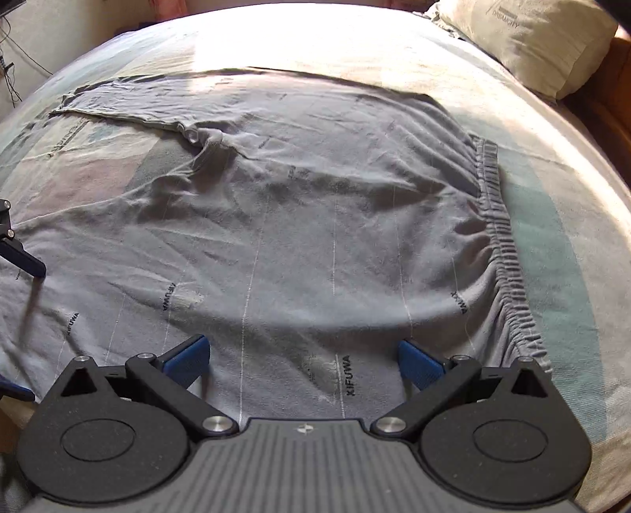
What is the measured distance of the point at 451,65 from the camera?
0.402m

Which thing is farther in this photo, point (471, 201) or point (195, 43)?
point (195, 43)

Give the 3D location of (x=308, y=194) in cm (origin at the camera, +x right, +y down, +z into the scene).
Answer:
(0.2, -5.6, 20.9)

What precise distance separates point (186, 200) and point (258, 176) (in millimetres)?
58

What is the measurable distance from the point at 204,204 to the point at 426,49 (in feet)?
1.915

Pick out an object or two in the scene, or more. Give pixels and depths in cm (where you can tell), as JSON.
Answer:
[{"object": "gathered waistband", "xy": [501, 244], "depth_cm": 17.2}, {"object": "pillow", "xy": [528, 39]}]

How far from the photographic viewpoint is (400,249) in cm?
18.4

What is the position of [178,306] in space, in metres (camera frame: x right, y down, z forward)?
(-0.076, 0.021, 0.166)

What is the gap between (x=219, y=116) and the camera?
282 millimetres

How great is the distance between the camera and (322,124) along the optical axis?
26.1 cm

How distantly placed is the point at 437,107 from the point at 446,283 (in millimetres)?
234

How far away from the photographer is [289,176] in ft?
0.706

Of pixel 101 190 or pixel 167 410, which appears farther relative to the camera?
pixel 101 190

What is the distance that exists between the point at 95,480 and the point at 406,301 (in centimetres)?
16.6

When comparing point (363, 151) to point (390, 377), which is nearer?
point (390, 377)

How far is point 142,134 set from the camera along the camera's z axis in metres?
0.287

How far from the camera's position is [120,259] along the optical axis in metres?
0.187

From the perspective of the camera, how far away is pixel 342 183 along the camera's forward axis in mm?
212
